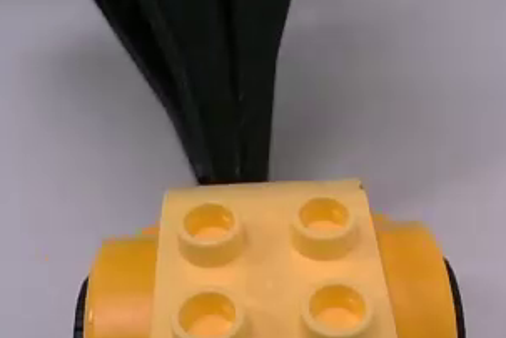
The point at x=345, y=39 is 0 millimeters above the tabletop.
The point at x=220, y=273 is 40 millimeters above the tabletop.
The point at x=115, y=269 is 34 millimeters above the tabletop.
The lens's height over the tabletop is 108 millimeters.
